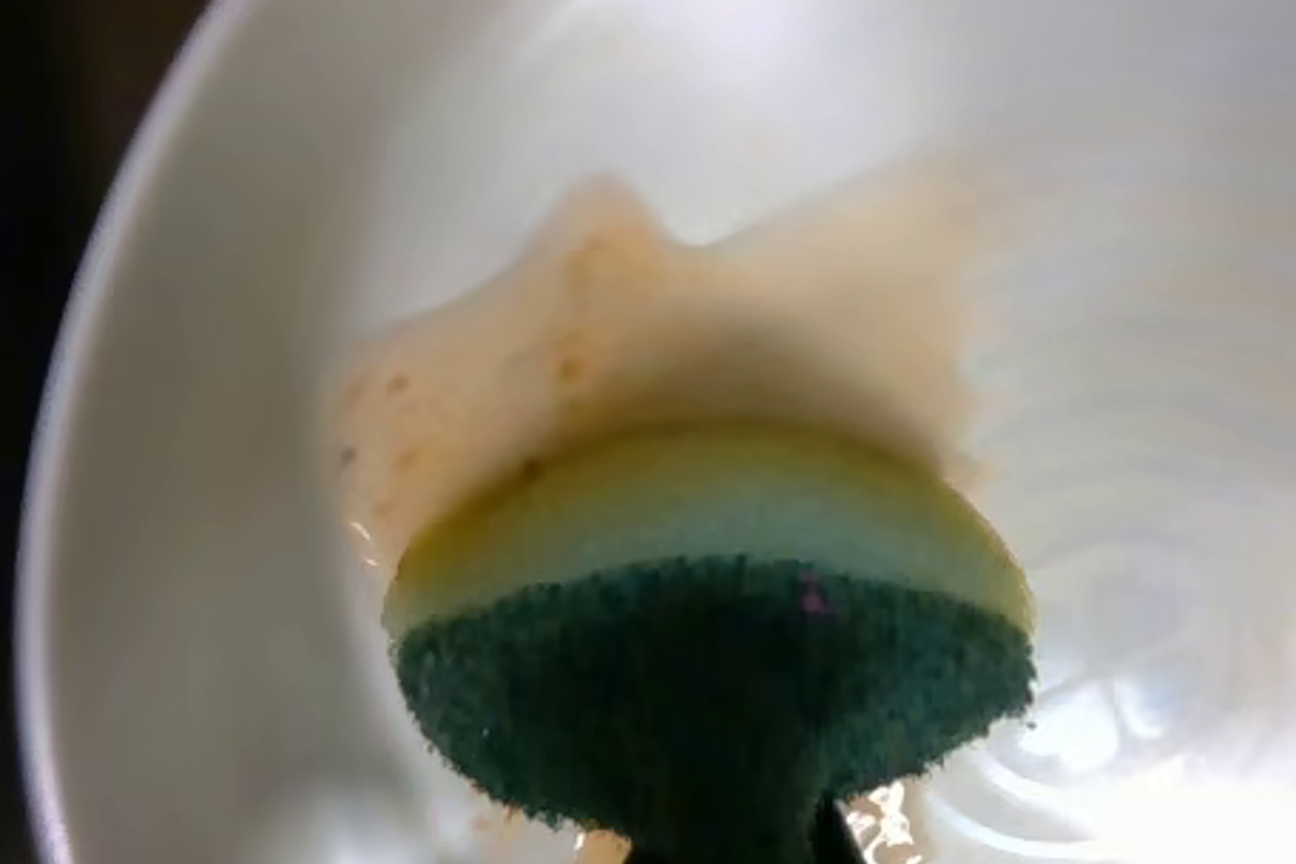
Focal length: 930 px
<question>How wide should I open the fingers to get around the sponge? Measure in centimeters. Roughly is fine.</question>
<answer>5 cm</answer>
